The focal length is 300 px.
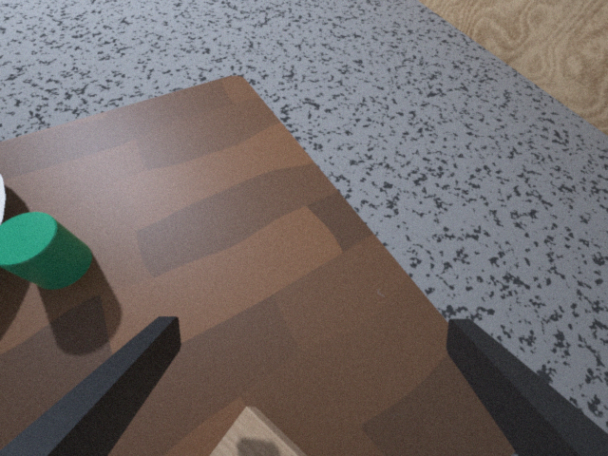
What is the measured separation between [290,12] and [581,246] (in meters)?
0.437

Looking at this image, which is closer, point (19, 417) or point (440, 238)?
point (19, 417)

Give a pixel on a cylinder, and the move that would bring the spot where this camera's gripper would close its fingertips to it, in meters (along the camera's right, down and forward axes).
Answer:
(43, 251), offset (-0.153, -0.027, 0.056)

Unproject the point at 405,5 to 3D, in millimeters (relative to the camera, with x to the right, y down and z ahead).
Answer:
(152, -334, 444)

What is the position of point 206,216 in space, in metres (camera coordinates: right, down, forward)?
(-0.076, -0.009, 0.232)

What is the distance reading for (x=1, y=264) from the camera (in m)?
0.164

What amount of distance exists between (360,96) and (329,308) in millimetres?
237

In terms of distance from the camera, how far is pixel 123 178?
0.815ft

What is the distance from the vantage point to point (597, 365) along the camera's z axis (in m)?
0.186

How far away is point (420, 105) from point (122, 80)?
32.3 centimetres

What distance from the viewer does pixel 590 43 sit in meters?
0.300

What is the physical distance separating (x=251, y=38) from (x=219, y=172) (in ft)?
0.745

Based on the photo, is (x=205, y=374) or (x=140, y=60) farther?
(x=140, y=60)

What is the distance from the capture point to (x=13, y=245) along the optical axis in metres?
0.170

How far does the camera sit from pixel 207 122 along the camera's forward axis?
0.949 ft

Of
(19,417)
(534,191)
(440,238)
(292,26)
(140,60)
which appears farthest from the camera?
(292,26)

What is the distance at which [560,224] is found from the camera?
24.3cm

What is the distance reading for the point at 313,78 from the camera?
33.6cm
